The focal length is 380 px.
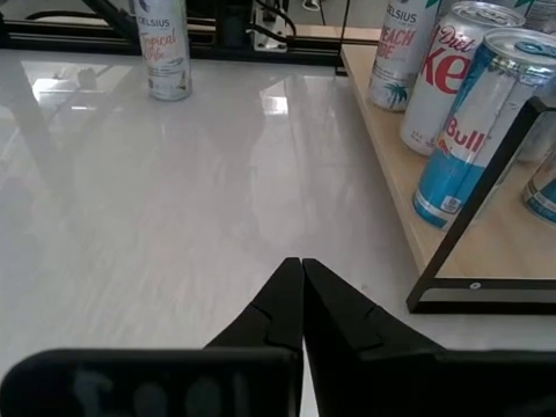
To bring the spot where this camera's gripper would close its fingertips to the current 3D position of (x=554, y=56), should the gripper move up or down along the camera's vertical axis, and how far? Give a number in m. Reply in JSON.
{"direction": "up", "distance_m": 0.105}

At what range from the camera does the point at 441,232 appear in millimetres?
289

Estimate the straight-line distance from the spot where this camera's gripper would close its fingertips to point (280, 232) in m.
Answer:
0.232

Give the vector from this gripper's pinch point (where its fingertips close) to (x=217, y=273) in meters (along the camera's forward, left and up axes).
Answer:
(0.193, 0.057, -0.034)

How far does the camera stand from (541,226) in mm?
304

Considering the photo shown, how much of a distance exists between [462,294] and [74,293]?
293mm

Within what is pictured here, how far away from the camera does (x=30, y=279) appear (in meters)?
0.284

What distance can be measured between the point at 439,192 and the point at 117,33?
0.548 m

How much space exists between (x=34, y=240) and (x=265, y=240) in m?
0.198

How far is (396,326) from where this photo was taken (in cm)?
6.7

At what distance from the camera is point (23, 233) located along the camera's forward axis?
315 mm

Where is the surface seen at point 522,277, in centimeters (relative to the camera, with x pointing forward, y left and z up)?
(26.5, -17.2, -4.8)

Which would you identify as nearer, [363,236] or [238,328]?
[238,328]

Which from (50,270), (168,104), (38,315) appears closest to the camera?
(38,315)

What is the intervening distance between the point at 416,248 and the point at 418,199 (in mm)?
39

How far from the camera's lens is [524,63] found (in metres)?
0.207

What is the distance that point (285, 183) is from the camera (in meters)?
0.388

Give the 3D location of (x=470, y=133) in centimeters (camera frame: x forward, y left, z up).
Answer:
(23.8, -12.1, 4.7)

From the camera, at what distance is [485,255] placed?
27.7 centimetres

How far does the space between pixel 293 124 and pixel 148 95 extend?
19.6 centimetres

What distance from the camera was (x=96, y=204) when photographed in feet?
1.133

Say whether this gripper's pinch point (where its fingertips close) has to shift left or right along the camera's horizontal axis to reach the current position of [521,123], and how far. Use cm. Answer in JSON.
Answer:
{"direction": "right", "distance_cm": 10.6}

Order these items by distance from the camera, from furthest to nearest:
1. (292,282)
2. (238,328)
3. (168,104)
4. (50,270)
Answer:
(168,104) > (50,270) > (292,282) > (238,328)

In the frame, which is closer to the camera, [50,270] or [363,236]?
[50,270]

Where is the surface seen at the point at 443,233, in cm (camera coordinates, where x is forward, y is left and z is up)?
(28.9, -12.6, -1.9)

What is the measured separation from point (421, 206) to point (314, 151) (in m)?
0.166

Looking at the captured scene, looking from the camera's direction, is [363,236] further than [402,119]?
No
